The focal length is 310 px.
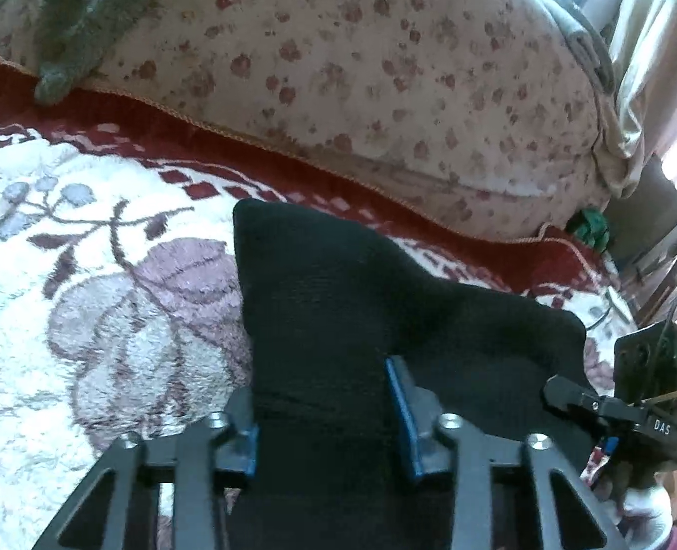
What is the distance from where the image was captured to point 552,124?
0.465m

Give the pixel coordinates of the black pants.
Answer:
(336, 304)

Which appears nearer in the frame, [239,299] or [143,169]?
[239,299]

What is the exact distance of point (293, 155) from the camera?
34.8 cm

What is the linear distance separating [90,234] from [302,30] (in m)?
0.334

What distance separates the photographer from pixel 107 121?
0.717 feet

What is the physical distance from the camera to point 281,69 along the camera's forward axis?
11.70 inches

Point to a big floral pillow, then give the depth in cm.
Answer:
[386, 90], 35.1 cm

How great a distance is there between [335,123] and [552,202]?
0.498 metres

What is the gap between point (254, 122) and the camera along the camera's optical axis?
31.6 centimetres

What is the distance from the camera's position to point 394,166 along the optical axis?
38.9cm

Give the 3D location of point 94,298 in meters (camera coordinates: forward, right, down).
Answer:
(0.115, -0.119, 0.010)

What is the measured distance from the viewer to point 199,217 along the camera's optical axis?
195mm

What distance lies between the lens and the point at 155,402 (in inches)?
4.11

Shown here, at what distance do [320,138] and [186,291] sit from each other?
10.60 inches

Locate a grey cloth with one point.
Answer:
(86, 30)

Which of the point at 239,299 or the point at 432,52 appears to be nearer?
the point at 239,299

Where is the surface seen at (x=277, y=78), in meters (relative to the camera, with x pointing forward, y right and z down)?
(0.300, -0.069, -0.231)

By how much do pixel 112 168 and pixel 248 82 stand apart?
0.190m

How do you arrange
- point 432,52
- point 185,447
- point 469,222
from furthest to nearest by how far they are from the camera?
point 469,222, point 432,52, point 185,447
